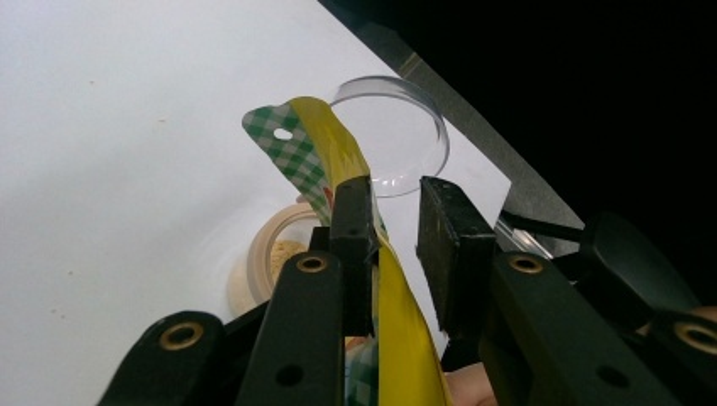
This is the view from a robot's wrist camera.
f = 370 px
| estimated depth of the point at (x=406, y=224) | 379 millimeters. |
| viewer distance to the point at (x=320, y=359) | 52 millimeters. |
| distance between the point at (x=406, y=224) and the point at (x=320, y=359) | 332 millimeters. |
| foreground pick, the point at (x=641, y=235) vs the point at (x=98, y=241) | The point at (x=98, y=241). |
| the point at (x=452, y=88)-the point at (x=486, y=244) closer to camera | The point at (x=486, y=244). |
